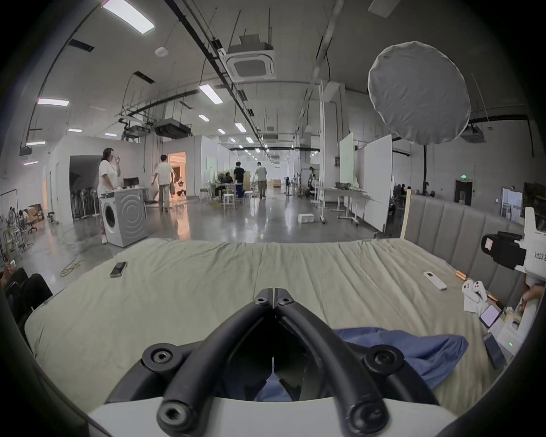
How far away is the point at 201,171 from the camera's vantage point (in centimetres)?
634.9

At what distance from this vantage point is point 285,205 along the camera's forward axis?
522.7 centimetres

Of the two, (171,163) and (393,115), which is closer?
(393,115)

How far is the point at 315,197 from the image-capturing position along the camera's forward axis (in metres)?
6.45

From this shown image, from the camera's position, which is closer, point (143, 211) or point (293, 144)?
point (143, 211)

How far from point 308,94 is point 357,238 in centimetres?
582.1

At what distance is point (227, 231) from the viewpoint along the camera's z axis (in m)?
2.82

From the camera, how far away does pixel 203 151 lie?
6.34 meters

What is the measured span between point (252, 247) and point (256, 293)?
419 mm

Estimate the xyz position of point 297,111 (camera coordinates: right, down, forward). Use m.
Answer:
(1.125, -5.022, 6.411)

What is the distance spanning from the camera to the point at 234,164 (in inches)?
287.63

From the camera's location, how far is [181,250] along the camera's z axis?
32.89 inches

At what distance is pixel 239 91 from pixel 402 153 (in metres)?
8.98

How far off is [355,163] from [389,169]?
1.66 m

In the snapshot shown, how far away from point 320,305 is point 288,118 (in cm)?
843.8

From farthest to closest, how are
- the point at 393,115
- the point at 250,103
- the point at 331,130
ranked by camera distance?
the point at 250,103
the point at 331,130
the point at 393,115

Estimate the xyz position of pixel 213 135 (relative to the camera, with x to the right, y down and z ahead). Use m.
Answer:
(-2.962, -4.117, 6.991)

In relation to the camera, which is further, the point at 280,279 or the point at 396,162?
the point at 396,162

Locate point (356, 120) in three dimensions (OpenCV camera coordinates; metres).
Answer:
(3.509, -4.143, 5.429)

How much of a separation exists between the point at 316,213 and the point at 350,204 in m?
1.09

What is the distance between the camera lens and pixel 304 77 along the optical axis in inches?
167.18

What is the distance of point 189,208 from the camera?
483.5 centimetres

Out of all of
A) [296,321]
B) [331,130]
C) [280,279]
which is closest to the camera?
[296,321]
